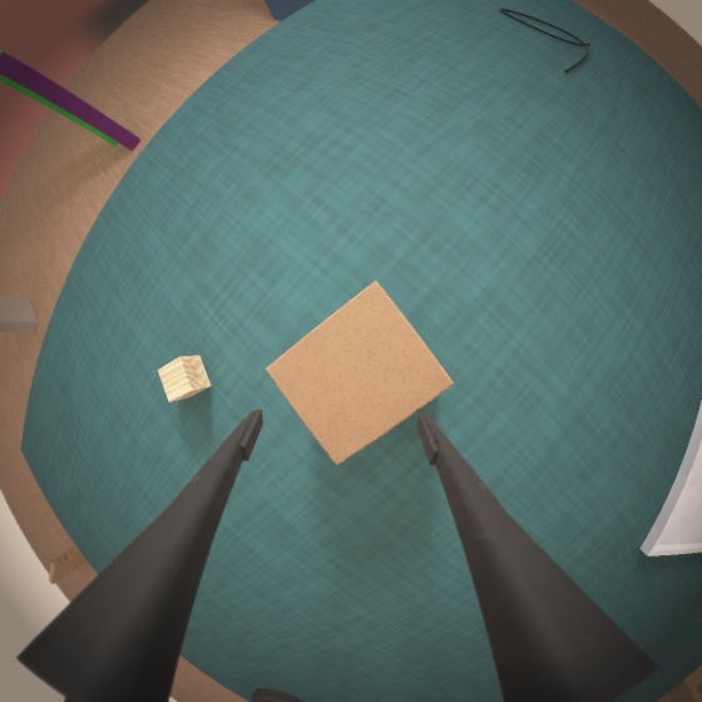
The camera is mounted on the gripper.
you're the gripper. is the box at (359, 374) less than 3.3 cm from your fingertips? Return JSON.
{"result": true}
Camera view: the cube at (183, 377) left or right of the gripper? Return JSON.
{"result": "left"}
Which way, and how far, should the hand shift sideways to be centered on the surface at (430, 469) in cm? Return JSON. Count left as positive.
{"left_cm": -6.3}
